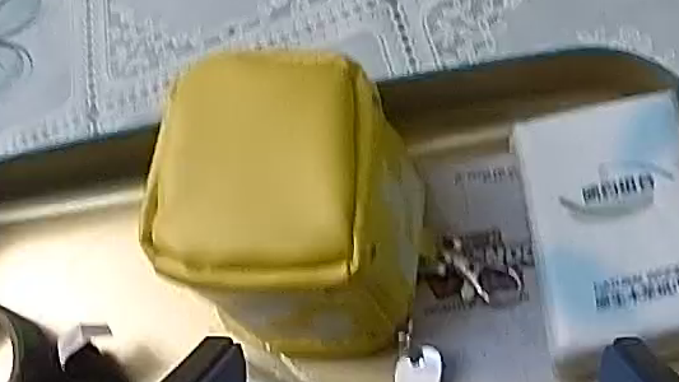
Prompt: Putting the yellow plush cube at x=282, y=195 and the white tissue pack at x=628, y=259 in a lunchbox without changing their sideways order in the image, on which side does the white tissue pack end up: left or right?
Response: right

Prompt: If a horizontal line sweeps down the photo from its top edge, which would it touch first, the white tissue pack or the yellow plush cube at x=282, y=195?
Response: the yellow plush cube

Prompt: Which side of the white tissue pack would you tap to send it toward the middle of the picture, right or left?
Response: right

